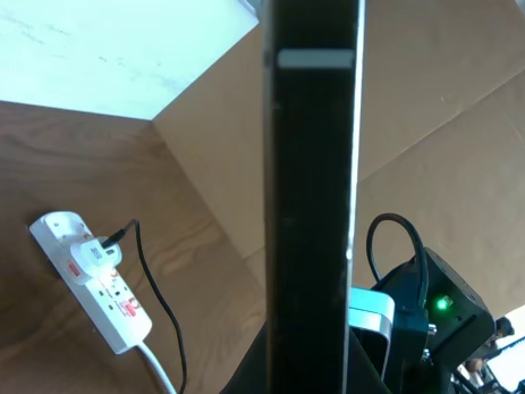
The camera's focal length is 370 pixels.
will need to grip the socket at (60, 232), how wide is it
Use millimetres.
Around 53 mm across.

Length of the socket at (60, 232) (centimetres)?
20.3 cm end to end.

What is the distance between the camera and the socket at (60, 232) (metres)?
0.467 m, roughly.

